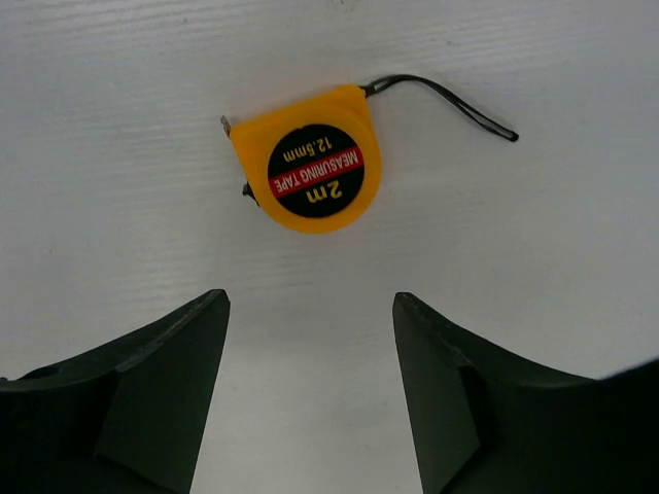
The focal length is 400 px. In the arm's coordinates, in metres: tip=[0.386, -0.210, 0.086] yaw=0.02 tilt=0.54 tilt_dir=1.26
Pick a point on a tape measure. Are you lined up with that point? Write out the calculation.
Tape measure: pixel (310, 159)
Going straight down, the gripper lands at: (292, 244)
Gap right in the picture ≈ 0.006 m
Gap up in the picture ≈ 0.046 m
Picture right, in the arm's axes = (cos(yaw), sin(yaw)) = (cos(0.02), sin(0.02)) = (1.000, 0.020)
Picture up, in the arm's axes = (-sin(yaw), cos(yaw)) = (-0.020, 1.000)
Move = gap right · picture right + gap up · picture up = 0.006 · (1.000, 0.020) + 0.046 · (-0.020, 1.000) = (0.005, 0.046) m
Target = tip + move = (0.386, -0.210) + (0.005, 0.046) = (0.391, -0.164) m
Distance to move = √(0.005² + 0.046²) = 0.046 m
Lined up (within 0.02 m)? 0.046 ≥ 0.02, so no
